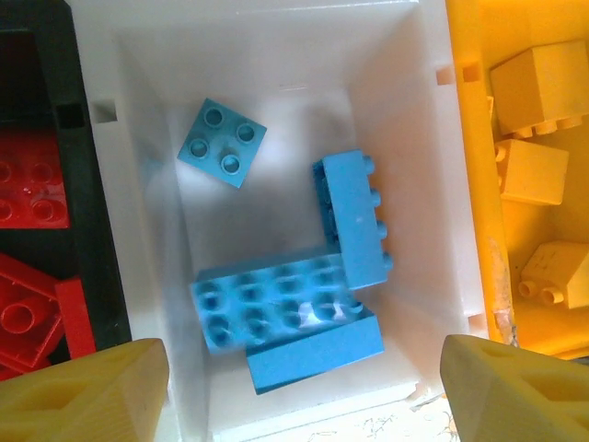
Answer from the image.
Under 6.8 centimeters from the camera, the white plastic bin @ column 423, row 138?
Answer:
Nope
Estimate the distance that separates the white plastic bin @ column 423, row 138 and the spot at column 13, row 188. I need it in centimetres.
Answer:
17.0
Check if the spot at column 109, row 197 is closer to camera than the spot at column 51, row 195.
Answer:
Yep
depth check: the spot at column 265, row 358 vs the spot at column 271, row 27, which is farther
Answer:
spot at column 265, row 358
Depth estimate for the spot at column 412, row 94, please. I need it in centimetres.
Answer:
13.5
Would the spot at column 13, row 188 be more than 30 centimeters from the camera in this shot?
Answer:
Nope
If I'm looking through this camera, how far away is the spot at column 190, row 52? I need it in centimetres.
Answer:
13.2
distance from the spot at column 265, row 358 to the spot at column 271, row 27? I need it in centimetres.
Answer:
13.5
